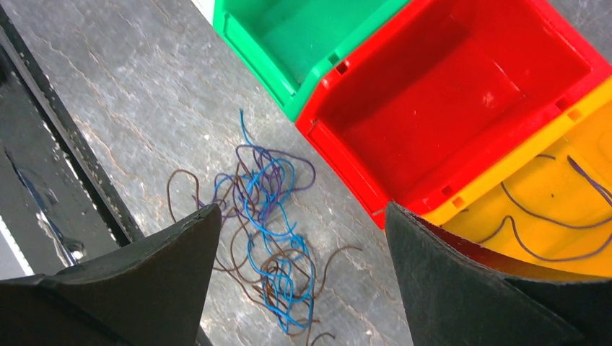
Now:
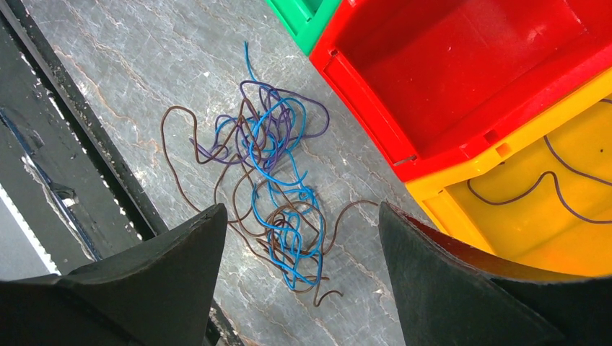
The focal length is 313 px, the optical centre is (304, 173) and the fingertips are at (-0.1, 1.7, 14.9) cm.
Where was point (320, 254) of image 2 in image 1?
[311, 298]
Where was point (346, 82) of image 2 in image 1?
[326, 144]
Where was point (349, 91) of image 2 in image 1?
[330, 152]
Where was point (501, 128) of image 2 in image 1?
[454, 183]
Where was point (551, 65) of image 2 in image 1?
[496, 127]
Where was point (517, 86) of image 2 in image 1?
[471, 144]
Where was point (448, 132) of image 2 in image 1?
[418, 183]
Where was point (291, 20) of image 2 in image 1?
[279, 94]
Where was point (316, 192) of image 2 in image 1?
[306, 240]
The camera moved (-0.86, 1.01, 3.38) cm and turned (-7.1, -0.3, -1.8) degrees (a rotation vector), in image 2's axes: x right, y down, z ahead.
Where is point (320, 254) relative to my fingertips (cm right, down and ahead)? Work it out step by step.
In image 1: (311, 298)
Lens distortion: small, but there's too little parallax to triangulate reliably
Estimated depth ≈ 26.3 cm
Right of the camera = (x - centre x) * depth / focal length = (320 - 304) * 26.3 / 313 = 1.3 cm
Down from the camera = (y - centre y) * depth / focal length = (254 - 173) * 26.3 / 313 = 6.8 cm
Offset = (right, down, depth) - fingertips = (1.3, 6.8, 26.3) - (-0.1, 1.7, 14.9) = (1.4, 5.1, 11.4) cm
Would closing now pinch that exact spot? no
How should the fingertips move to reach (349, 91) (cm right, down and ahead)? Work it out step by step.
In image 1: (330, 152)
Lens distortion: small
Corrected for the turn = (330, 152) rotated by (7.1, 0.3, 1.8) degrees = (333, 113)
Parallax in y = 113 - 91 = 22 px
Pixels from centre = 113 - 173 = -60 px
Depth = (focal length * move down - pixels from centre * move ahead) / parallax = (313 * 1.01 - (-60) * 3.38) / 22 = (316.13 - (-202.8)) / 22 = 518.93 / 22 = 23.6 cm
Right of the camera = (x - centre x) * depth / focal length = (349 - 304) * 23.6 / 313 = 3.4 cm
Down from the camera = (y - centre y) * depth / focal length = (91 - 173) * 23.6 / 313 = -6.2 cm
Offset = (right, down, depth) - fingertips = (3.4, -6.2, 23.6) - (-0.1, 1.7, 14.9) = (3.5, -7.9, 8.7) cm
Would closing now pinch that exact spot? no
